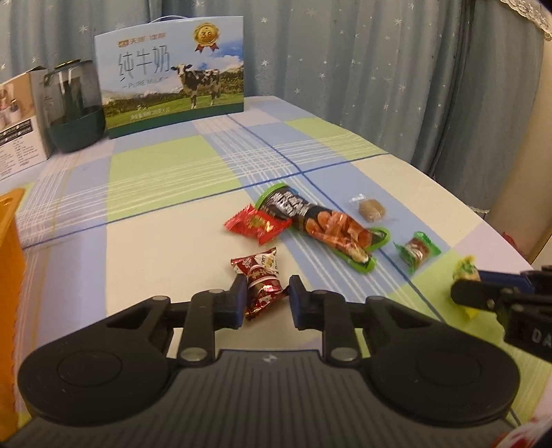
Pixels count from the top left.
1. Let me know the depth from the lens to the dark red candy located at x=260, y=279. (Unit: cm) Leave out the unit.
15.6
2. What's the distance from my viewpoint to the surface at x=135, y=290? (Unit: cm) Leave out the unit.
16.6
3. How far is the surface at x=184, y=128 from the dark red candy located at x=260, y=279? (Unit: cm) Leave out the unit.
35.8
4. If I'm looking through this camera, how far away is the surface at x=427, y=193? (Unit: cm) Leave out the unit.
28.0
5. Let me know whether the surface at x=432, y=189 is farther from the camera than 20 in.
No.
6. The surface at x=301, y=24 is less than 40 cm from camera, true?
No.
